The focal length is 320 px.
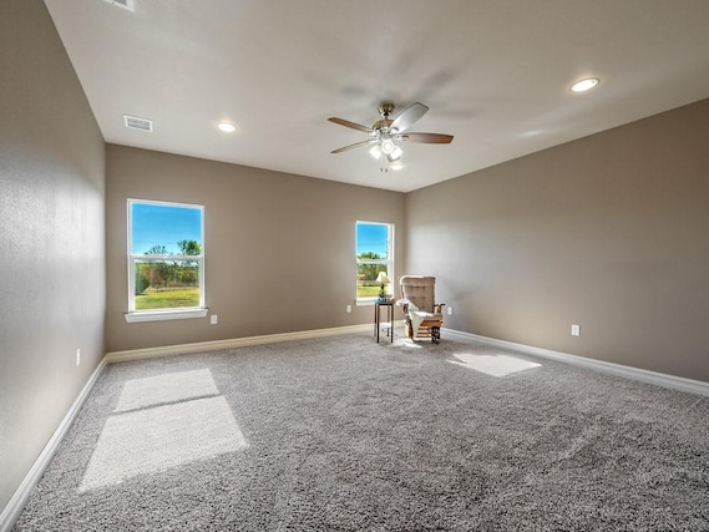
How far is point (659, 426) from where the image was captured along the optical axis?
7.76 feet

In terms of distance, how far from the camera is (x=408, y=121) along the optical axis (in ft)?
8.96

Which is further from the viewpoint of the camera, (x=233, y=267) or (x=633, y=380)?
(x=233, y=267)

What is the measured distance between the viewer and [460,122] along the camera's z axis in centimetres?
336

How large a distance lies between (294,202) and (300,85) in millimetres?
2586

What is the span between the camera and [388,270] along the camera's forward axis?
631cm

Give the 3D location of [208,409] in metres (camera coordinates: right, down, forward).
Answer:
(-1.18, 1.16, 2.63)

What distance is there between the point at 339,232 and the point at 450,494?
4396mm

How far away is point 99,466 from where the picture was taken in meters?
1.86

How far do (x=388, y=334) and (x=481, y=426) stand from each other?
3.20m

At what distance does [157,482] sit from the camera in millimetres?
1724

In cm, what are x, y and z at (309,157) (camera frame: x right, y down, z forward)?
(-61, -147, 440)

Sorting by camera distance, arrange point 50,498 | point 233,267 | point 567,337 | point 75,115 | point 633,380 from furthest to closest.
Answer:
point 233,267 > point 567,337 > point 633,380 > point 75,115 > point 50,498

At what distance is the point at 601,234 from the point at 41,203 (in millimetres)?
4901

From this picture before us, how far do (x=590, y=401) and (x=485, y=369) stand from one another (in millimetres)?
1020

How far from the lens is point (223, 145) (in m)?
3.98

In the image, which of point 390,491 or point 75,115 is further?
point 75,115

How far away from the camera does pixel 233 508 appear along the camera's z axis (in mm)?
1529

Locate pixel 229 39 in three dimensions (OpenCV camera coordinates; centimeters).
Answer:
(-83, -151, 216)

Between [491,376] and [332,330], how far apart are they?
2762mm

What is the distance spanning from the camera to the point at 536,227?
4.28 metres

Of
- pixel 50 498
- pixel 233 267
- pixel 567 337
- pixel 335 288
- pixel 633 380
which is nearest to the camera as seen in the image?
pixel 50 498

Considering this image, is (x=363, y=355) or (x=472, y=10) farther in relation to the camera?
(x=363, y=355)
